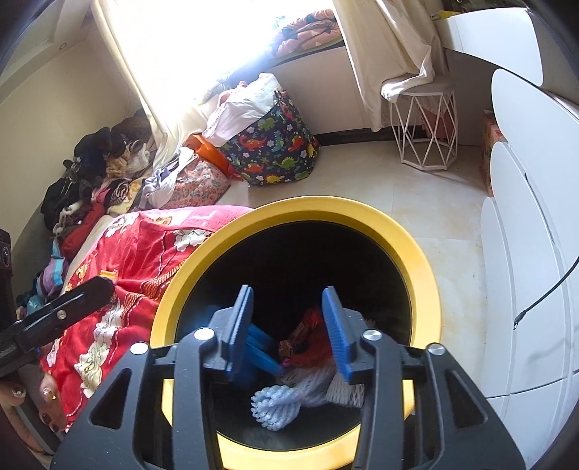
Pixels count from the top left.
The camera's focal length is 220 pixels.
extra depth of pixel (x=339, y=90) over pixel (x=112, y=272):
70.8 centimetres
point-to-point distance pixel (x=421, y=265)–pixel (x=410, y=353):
9.0 centimetres
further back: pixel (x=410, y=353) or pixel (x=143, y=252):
pixel (x=143, y=252)
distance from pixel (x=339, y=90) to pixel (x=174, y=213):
114.2 centimetres
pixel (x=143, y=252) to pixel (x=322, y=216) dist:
34.7 centimetres
